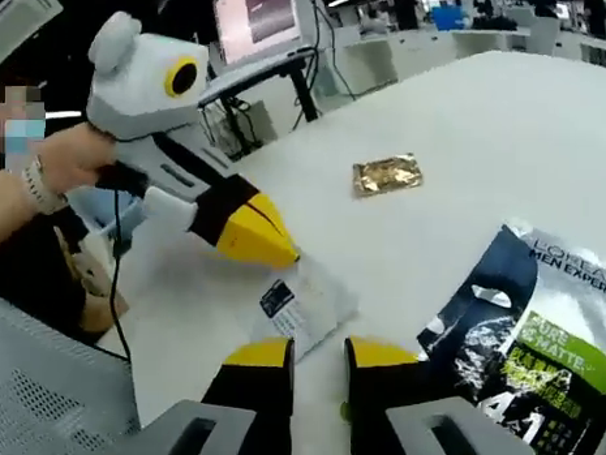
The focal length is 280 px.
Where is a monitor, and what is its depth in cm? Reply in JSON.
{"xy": [259, 4], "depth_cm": 47.5}
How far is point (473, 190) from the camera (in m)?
0.197
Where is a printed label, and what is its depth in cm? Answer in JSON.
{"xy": [296, 304], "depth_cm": 16.7}
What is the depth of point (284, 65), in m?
0.465
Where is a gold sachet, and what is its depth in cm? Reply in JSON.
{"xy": [387, 174], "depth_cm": 25.5}
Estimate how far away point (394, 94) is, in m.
0.484
